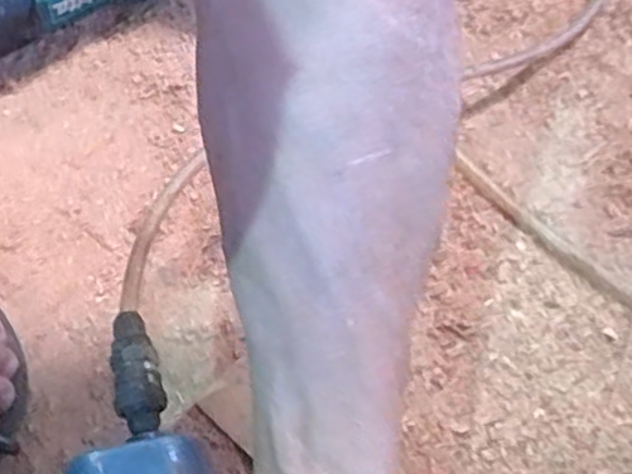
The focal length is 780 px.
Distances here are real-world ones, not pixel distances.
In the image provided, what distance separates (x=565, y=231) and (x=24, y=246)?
1.107ft

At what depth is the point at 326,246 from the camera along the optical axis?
0.898 feet

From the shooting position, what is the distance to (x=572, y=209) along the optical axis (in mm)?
545

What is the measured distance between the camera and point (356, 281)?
278mm

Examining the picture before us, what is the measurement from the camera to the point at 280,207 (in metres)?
0.275

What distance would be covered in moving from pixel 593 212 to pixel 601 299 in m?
0.069

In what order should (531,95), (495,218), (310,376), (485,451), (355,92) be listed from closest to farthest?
1. (355,92)
2. (310,376)
3. (485,451)
4. (495,218)
5. (531,95)

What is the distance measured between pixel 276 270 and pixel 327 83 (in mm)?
68

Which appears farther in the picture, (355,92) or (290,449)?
(290,449)

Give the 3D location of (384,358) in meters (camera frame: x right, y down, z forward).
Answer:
(0.023, 0.044, 0.289)

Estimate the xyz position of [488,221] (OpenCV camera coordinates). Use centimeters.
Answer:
(10.4, -0.9, 52.6)

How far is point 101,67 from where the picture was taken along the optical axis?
0.555 meters

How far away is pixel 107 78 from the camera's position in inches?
21.68

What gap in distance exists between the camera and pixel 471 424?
44.7 centimetres

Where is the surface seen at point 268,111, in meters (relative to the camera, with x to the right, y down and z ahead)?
(-0.017, -0.042, 0.266)

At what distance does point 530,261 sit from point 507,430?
11.5 centimetres

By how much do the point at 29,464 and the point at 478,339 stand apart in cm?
26.4

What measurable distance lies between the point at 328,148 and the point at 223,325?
22.2cm

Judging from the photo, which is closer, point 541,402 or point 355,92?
point 355,92

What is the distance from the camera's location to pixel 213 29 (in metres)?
0.278

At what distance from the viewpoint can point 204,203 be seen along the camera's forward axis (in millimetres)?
503

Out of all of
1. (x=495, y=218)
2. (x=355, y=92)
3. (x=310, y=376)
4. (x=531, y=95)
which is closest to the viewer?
(x=355, y=92)

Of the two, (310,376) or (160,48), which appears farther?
(160,48)
